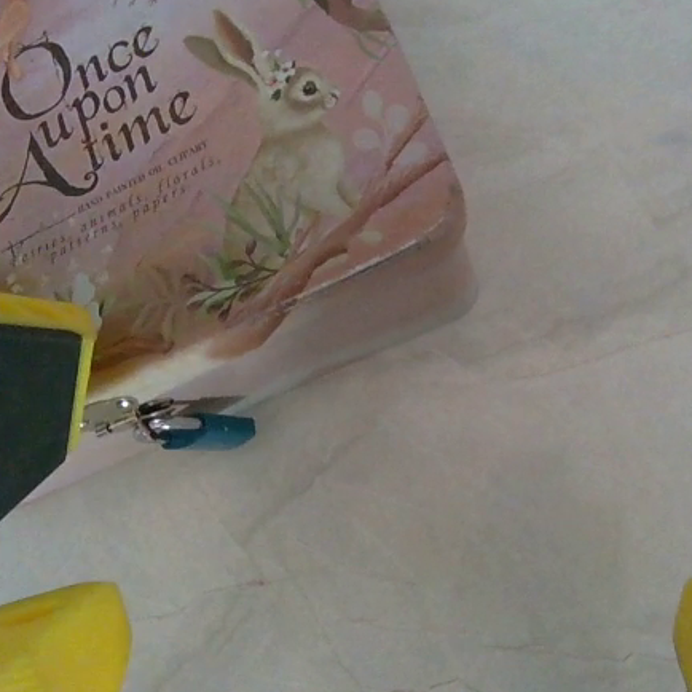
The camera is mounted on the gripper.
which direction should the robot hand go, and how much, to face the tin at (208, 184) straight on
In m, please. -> 0.054 left and 0.043 up
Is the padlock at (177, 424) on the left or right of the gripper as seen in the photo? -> left
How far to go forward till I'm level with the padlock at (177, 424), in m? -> 0.112
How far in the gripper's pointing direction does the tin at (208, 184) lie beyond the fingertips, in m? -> 0.117
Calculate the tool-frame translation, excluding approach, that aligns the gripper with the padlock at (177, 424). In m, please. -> 0.073 left and 0.034 down
